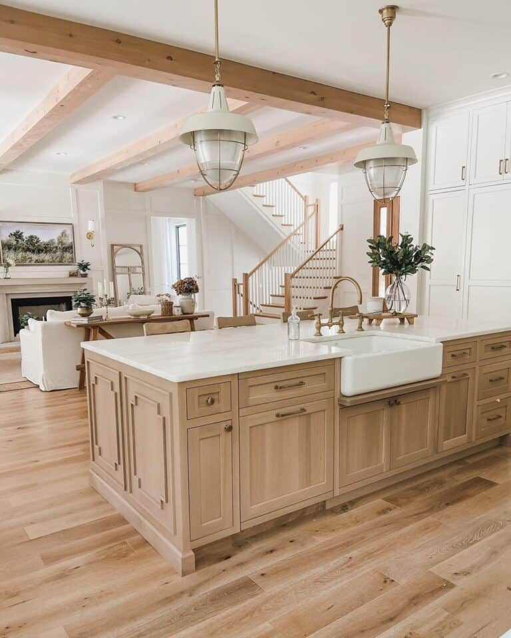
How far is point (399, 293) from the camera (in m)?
3.682
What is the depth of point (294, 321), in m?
2.961
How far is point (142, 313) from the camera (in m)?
5.805
